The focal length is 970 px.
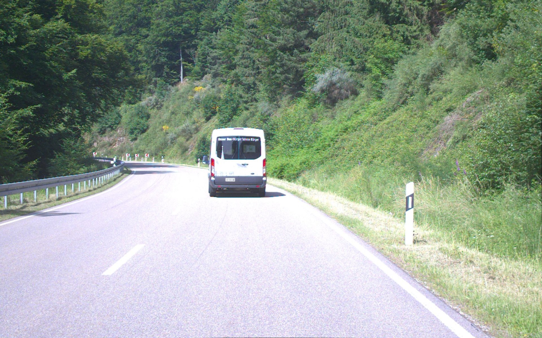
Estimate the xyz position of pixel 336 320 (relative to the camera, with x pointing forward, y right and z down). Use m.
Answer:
(8.87, 0.62, 1.42)

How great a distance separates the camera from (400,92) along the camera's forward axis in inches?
2112

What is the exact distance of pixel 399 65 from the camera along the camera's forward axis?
206ft

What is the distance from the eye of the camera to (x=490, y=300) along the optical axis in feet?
31.7

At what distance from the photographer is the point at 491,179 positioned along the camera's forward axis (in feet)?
74.5

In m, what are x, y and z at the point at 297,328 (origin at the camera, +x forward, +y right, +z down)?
(8.49, 0.24, 1.42)

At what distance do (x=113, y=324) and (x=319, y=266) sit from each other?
4996 mm

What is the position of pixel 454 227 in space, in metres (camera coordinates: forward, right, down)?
(20.17, 3.87, 1.29)

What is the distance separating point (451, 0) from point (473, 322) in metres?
59.8

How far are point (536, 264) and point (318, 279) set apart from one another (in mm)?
3901

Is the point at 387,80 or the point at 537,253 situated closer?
the point at 537,253

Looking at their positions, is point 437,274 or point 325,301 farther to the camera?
point 437,274

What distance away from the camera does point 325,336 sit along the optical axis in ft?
26.9

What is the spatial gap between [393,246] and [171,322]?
25.5 feet

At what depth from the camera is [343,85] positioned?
77133mm

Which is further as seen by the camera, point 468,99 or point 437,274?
point 468,99

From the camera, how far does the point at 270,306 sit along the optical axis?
9739 mm

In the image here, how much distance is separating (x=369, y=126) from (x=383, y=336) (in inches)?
1934

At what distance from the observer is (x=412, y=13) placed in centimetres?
6499

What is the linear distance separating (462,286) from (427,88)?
34.0 meters

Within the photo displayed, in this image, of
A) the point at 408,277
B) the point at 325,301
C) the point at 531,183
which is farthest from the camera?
the point at 531,183

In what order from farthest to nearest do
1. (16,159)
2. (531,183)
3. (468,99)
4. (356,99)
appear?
1. (356,99)
2. (16,159)
3. (468,99)
4. (531,183)

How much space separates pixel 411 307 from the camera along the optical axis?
9855mm
